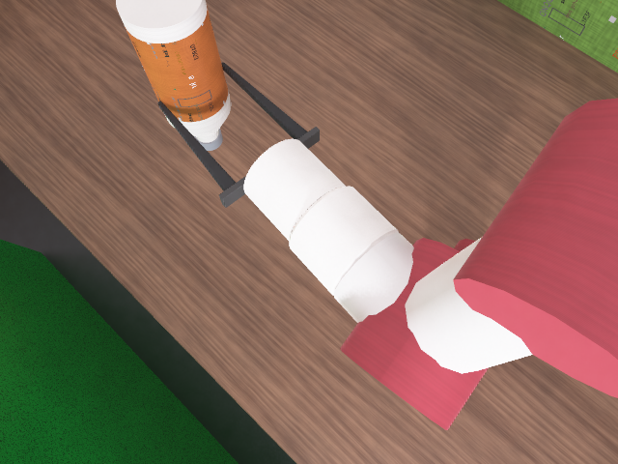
Prompt: Which sits further from the lens, the bottle at (181, 62) or pixel (587, 392)?
A. the bottle at (181, 62)
B. pixel (587, 392)
Response: B. pixel (587, 392)

Prompt: Please tell me the depth of pixel (551, 338) as seen from the camera.
A. 0.347m
B. 0.553m
C. 0.218m
D. 0.882m
Response: C. 0.218m

Prompt: So how far away from us is pixel (293, 457) in this picture?
A. 0.314m
B. 0.676m
C. 0.461m
D. 0.991m
Response: B. 0.676m

Prompt: What's the camera depth reading for pixel (557, 85)?
A. 2.096m
B. 0.755m
C. 1.258m
Response: B. 0.755m

